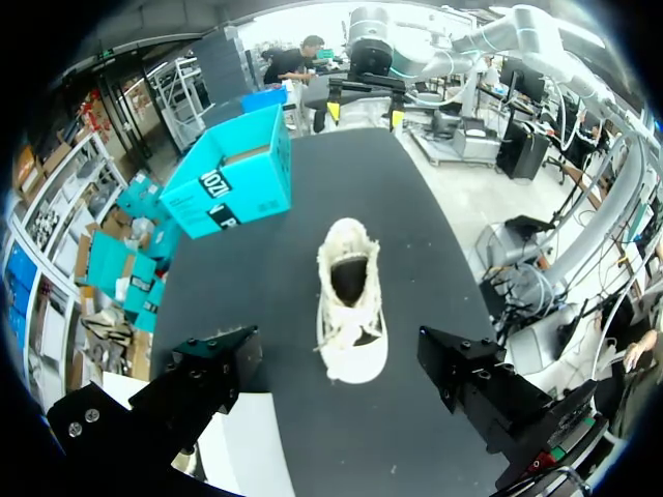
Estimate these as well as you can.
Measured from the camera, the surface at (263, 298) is 37.2 centimeters away.
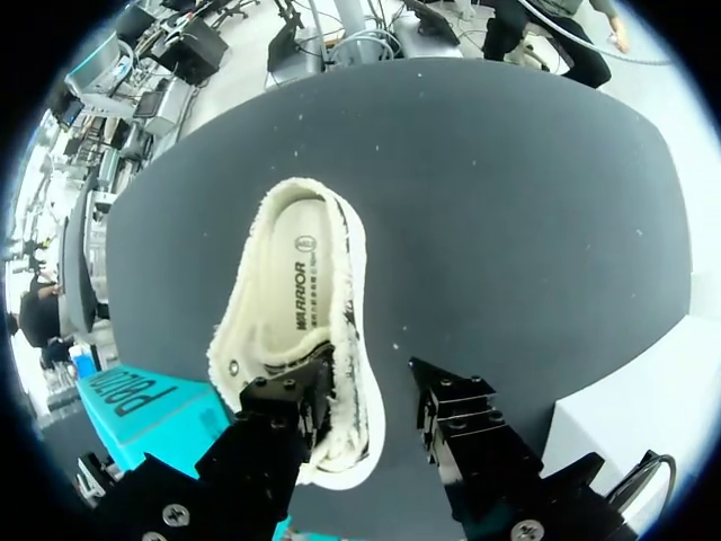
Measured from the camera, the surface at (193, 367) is 23.0 centimeters away.
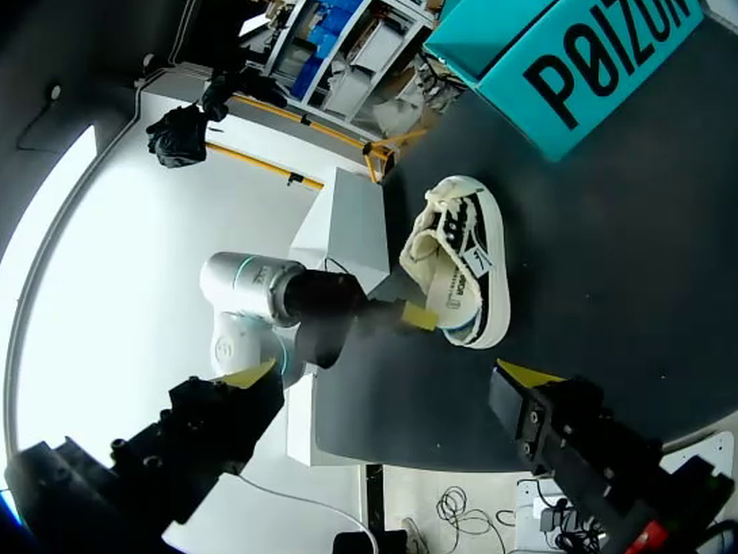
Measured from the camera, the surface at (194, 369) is 131.4 centimeters away.
